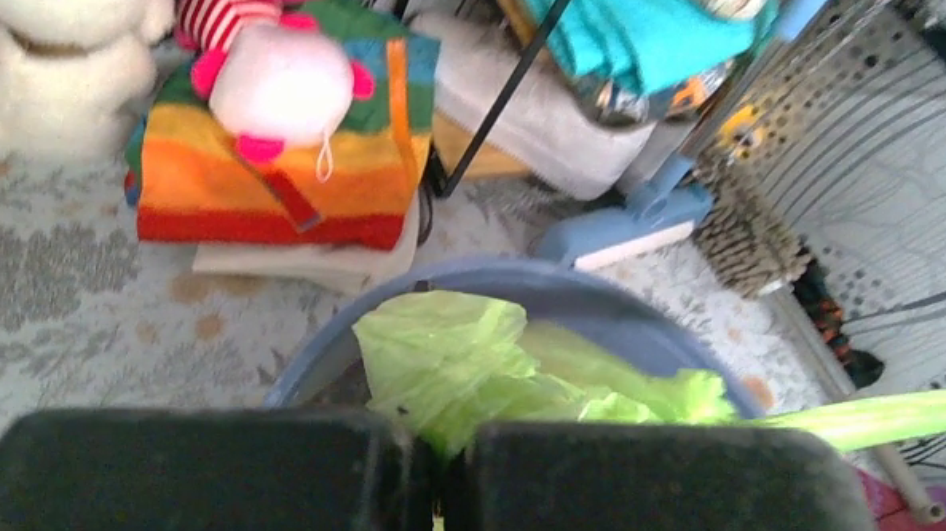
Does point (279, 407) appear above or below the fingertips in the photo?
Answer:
In the photo, point (279, 407) is below the fingertips.
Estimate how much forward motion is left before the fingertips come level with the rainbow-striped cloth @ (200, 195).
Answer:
The rainbow-striped cloth @ (200, 195): 25.1 cm.
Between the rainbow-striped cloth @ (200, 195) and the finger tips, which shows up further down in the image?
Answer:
The finger tips are further down in the image.
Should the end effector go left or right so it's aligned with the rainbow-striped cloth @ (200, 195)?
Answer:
The rainbow-striped cloth @ (200, 195)? left.
